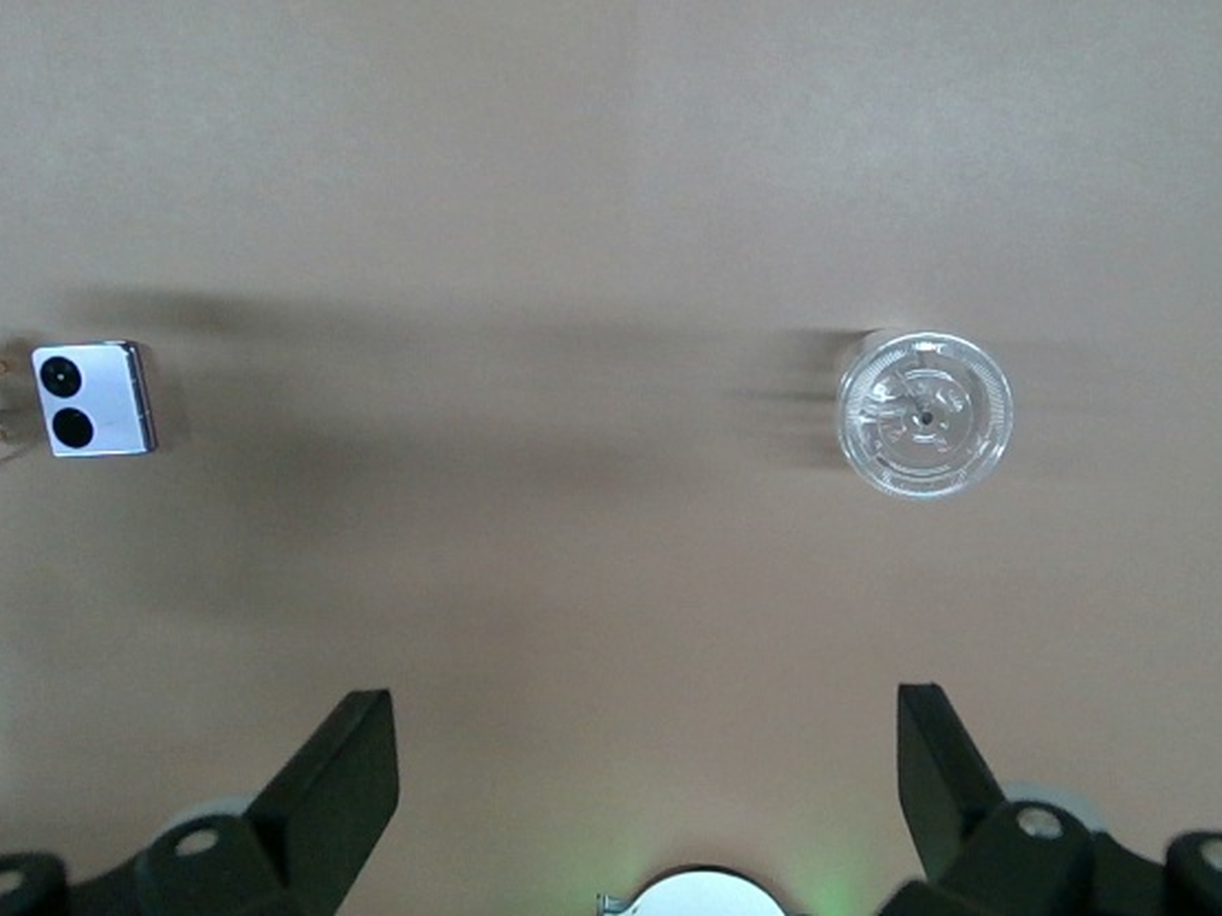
The physical width of the phone comes out to 8.1 centimetres.
In this image, the depth of the phone is roughly 63.2 centimetres.
